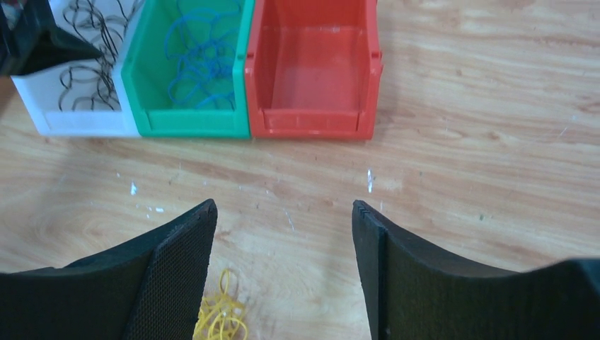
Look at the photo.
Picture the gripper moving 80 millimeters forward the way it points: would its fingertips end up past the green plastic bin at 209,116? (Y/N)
N.
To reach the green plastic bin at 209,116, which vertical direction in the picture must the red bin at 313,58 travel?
Down.
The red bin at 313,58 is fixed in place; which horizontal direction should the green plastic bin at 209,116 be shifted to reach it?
Right.
